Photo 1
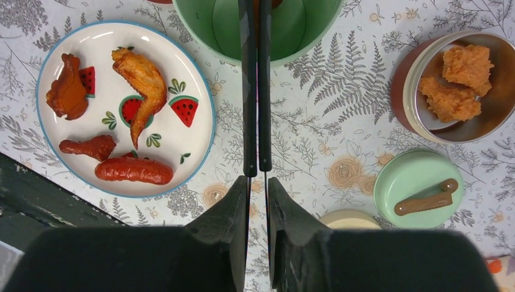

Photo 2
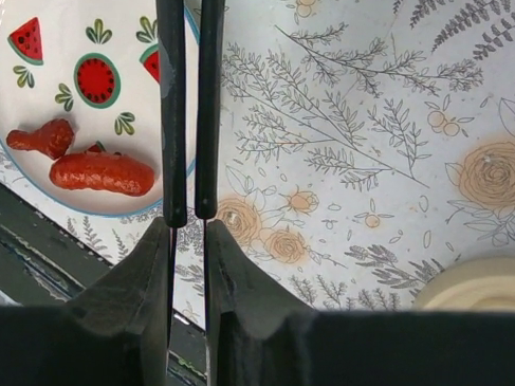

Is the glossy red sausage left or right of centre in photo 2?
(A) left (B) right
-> (A) left
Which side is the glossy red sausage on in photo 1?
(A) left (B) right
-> (A) left
